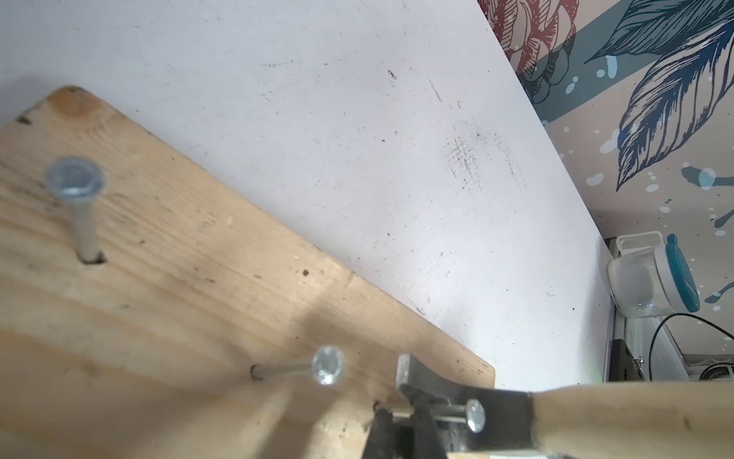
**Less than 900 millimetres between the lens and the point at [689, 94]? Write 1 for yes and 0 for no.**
1

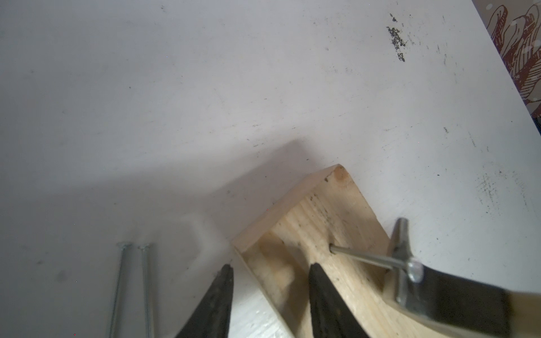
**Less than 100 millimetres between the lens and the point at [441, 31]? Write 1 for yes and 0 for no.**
0

